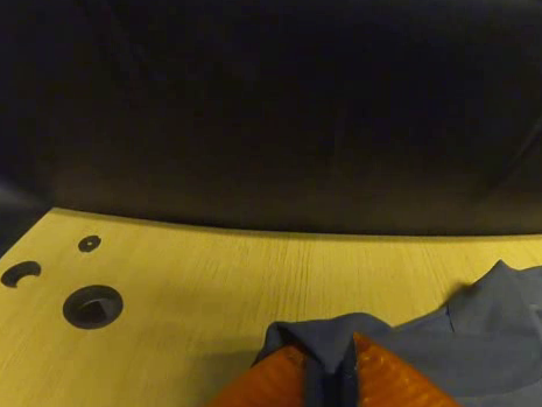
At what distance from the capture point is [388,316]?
25.5cm

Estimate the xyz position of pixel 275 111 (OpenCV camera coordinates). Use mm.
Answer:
(2, -67, 234)

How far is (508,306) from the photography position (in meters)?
0.233

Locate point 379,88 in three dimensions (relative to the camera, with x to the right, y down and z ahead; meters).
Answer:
(0.065, -0.079, 0.209)

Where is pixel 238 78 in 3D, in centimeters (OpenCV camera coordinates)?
(-2.2, -8.6, 21.6)

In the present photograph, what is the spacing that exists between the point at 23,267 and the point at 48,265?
29 mm

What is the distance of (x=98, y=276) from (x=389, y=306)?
24.0cm

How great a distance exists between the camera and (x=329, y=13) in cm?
17.5

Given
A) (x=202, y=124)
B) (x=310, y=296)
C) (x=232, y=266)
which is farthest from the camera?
(x=232, y=266)

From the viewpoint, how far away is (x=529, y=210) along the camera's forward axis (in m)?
0.282

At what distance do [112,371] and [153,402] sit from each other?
0.040 metres

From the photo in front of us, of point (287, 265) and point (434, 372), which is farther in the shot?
point (287, 265)

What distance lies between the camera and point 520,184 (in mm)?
257

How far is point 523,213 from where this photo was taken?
286 mm

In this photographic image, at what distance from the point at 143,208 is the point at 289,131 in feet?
0.578

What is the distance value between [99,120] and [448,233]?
322 millimetres

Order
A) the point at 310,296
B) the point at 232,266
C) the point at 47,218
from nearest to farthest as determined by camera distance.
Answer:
the point at 310,296
the point at 232,266
the point at 47,218

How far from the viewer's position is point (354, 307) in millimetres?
265

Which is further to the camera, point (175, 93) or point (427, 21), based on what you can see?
point (175, 93)

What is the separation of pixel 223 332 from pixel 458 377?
0.160 m

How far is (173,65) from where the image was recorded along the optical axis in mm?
213

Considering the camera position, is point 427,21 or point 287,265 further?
point 287,265

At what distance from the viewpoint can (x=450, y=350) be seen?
20.9 cm
